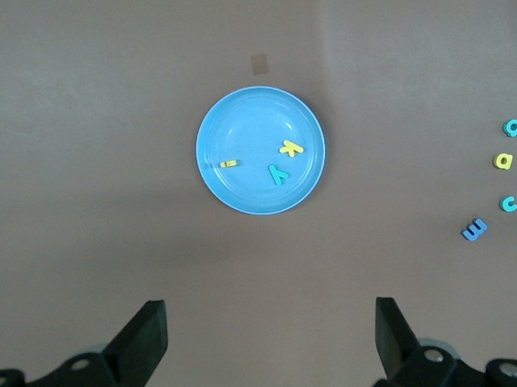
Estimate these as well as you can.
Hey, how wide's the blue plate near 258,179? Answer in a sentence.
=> My estimate is 19.7 centimeters.
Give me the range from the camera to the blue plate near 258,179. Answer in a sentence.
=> I'd say 56.6 centimeters.
